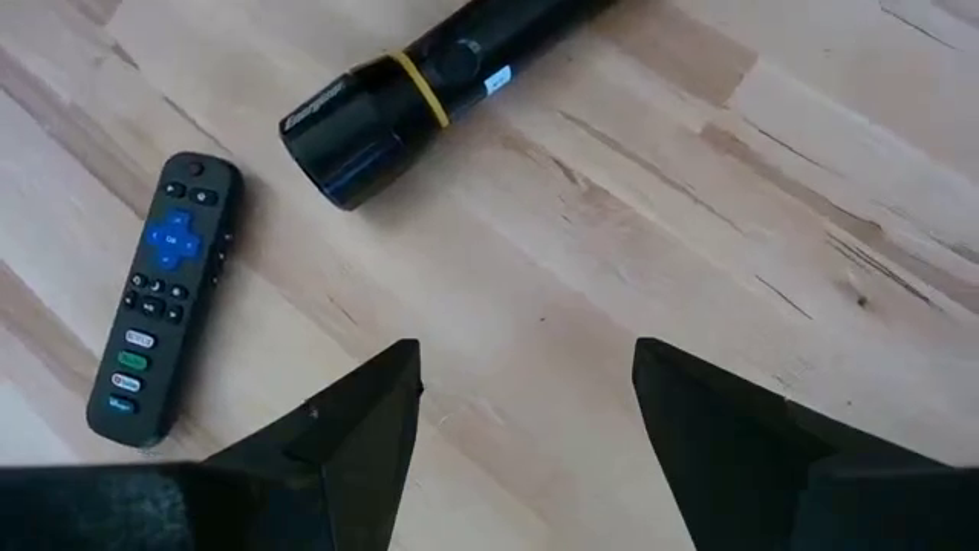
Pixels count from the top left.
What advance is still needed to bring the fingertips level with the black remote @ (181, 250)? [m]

0.123 metres

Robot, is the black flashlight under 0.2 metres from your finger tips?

Yes

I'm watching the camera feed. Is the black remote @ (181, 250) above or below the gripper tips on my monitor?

Above

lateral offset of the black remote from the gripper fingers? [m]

0.153 metres to the left

